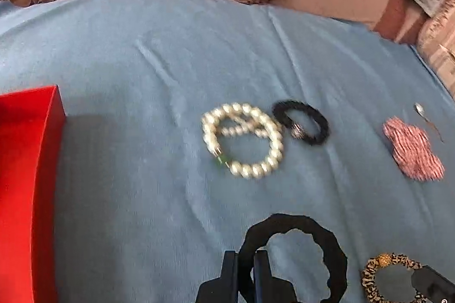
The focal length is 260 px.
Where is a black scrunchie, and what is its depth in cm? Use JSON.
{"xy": [282, 107], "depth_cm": 25.1}
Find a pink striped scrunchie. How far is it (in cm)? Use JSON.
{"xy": [414, 155], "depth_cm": 25.9}
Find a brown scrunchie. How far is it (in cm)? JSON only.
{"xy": [385, 259], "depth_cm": 19.6}
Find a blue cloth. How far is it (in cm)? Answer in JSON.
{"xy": [149, 215], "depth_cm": 17.2}
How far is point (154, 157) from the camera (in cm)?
19.2
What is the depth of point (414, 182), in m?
0.276
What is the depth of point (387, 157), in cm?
27.7
